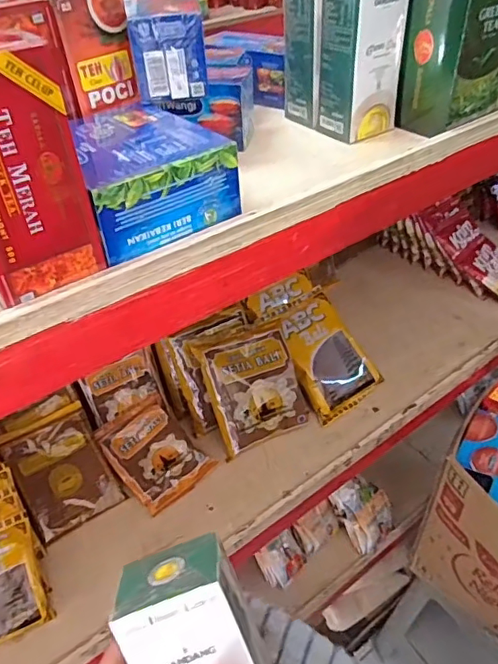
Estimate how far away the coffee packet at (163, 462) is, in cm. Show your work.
Endpoints: (119, 416), (186, 493)
Physical size ≈ 13.5 cm
Apparent size = √((186 − 119)² + (493 − 416)²) = 102 px
Focal length ≈ 530 px
Distance = focal length × physical size ÷ apparent size = 530 × 13.5 ÷ 102 = 70.1 cm
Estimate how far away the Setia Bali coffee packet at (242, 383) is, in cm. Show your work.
Endpoints: (220, 332), (259, 442)
Physical size ≈ 16.0 cm
Apparent size = √((259 − 220)² + (442 − 332)²) = 117 px
Distance = focal length × physical size ÷ apparent size = 530 × 16.0 ÷ 117 = 72.5 cm
